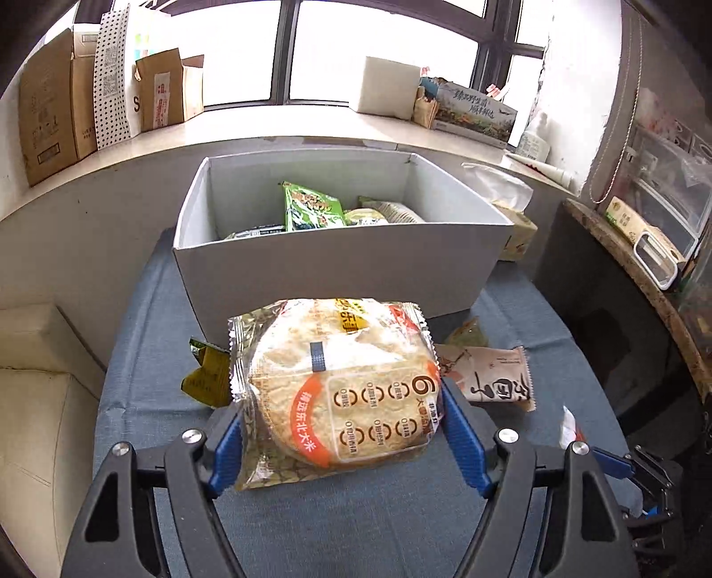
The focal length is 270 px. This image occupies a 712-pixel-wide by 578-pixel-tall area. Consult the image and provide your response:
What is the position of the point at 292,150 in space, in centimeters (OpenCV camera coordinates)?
(-7.3, -19.5, 29.3)

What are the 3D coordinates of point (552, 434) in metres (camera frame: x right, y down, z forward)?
(0.205, 0.128, 0.201)

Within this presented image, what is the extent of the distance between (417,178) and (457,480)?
370 millimetres

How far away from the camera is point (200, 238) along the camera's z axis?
21.5 cm

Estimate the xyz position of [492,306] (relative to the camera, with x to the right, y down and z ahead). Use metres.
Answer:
(0.182, -0.002, 0.319)

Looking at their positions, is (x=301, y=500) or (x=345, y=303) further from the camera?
(x=301, y=500)

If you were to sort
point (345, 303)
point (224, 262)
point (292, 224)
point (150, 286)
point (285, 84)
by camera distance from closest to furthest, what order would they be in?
point (345, 303) < point (224, 262) < point (292, 224) < point (150, 286) < point (285, 84)

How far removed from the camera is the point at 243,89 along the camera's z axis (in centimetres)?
61.4

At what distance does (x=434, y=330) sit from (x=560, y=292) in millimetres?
857

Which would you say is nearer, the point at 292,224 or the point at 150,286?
the point at 292,224

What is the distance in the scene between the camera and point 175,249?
133 millimetres

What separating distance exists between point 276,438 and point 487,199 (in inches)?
16.37

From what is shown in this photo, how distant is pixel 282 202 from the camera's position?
1.100ft

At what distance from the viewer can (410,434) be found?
0.301 ft

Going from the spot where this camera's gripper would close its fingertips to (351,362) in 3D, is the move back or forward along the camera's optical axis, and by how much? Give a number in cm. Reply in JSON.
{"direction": "back", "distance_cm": 3.0}

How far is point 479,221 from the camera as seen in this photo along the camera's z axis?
0.874 feet

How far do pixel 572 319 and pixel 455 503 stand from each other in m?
1.310

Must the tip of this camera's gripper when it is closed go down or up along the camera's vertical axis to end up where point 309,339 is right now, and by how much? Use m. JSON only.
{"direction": "up", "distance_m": 0.022}

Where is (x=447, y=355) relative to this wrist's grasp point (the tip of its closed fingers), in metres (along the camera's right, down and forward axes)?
(0.085, 0.007, 0.098)

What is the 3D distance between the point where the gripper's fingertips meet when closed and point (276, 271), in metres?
0.087

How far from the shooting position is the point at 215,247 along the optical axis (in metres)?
0.144

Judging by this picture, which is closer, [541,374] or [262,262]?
[262,262]

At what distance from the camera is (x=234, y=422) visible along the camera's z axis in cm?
8.4

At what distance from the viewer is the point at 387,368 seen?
0.335 ft

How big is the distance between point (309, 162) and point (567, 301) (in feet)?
3.619

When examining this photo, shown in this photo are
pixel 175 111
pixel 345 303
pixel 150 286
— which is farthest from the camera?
pixel 175 111

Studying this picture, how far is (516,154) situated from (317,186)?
603mm
